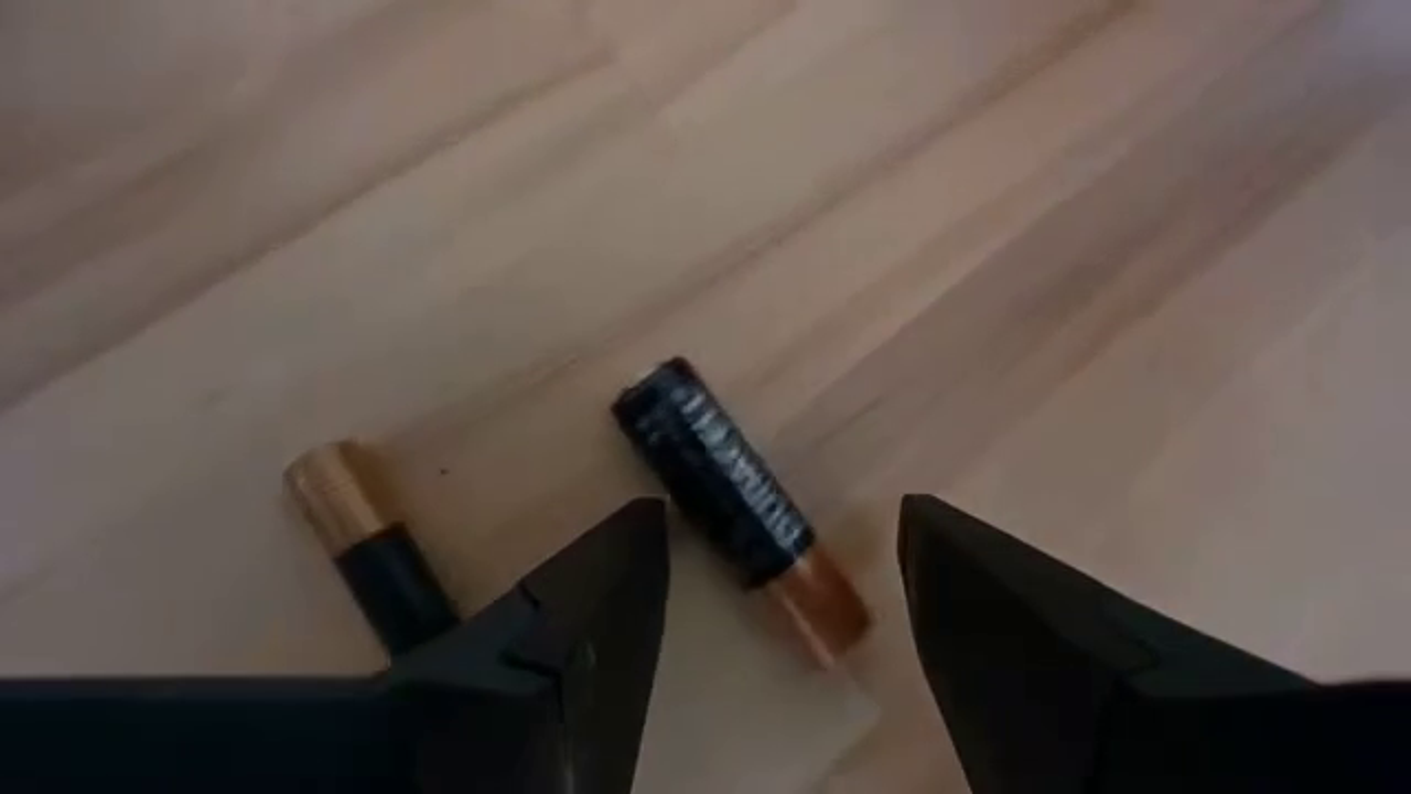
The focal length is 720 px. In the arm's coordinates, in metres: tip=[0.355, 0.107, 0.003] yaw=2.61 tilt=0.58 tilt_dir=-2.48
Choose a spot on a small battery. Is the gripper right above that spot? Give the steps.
Small battery: at (697, 453)
Where the gripper would land: (776, 528)
Error right in the image ≈ -0.014 m
Error up in the image ≈ 0.010 m
Image right, in the arm's axes = (cos(yaw), sin(yaw)) = (cos(2.61), sin(2.61)) = (-0.862, 0.507)
Image up, in the arm's axes = (-sin(yaw), cos(yaw)) = (-0.507, -0.862)
Move = error right × image right + error up × image up = -0.014 × (-0.862, 0.507) + 0.010 × (-0.507, -0.862) = (0.007, -0.016) m
Goal = tip + move = (0.355, 0.107) + (0.007, -0.016) = (0.362, 0.091) m
Distance to move = √(0.007² + (-0.016)²) = 0.017 m
Lined up (within 0.02 m)? 0.017 < 0.02, so yes
